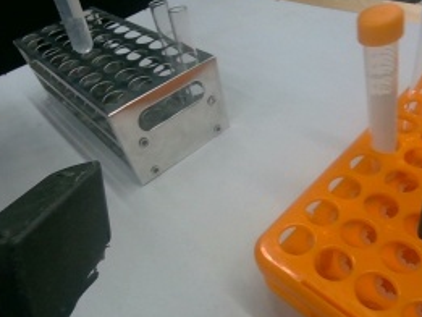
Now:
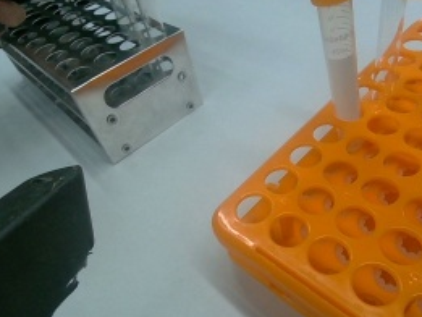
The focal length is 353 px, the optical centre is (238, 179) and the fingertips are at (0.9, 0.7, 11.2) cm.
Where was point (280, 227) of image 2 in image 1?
[320, 258]
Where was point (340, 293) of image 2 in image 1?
out of view
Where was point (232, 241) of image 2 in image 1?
[276, 273]
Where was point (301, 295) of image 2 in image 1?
out of view
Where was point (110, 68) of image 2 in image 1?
[146, 93]
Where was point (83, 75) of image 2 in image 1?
[118, 99]
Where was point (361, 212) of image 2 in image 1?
[402, 246]
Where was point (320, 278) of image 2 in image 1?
[370, 315]
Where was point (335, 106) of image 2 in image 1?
[372, 137]
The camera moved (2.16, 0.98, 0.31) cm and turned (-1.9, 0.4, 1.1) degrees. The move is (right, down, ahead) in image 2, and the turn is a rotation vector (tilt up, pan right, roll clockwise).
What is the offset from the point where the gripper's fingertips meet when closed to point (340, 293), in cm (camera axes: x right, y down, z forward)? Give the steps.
In image 1: out of view, so can't triangulate
Depth by eye ≈ 14.3 cm
Right of the camera = (x - centre x) * depth / focal length = (340 - 238) * 14.3 / 353 = 4.1 cm
Down from the camera = (y - centre y) * depth / focal length = (293 - 179) * 14.3 / 353 = 4.6 cm
Offset = (right, down, depth) - fingertips = (4.1, 4.6, 14.3) - (0.9, 0.7, 11.2) = (3.2, 3.9, 3.1) cm
Would closing now pinch that exact spot? no
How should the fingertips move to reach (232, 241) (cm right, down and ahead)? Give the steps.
In image 1: (276, 273)
Lens distortion: small
With the camera's turn undone = (276, 273) rotated by (1.9, -0.4, -1.1) degrees = (275, 260)
Disparity in x = 275 - 232 = 43 px
Pixels from centre = 275 - 238 = 37 px
Depth = (focal length * move right - pixels from centre * move ahead) / disparity = (353 * 2.16 - 37 * 0.31) / 43 = (762.48 - 11.47) / 43 = 751.01 / 43 = 17.5 cm
Right of the camera = (x - centre x) * depth / focal length = (232 - 238) * 17.5 / 353 = -0.3 cm
Down from the camera = (y - centre y) * depth / focal length = (241 - 179) * 17.5 / 353 = 3.1 cm
Offset = (right, down, depth) - fingertips = (-0.3, 3.1, 17.5) - (0.9, 0.7, 11.2) = (-1.2, 2.4, 6.3) cm
Would closing now pinch that exact spot? no
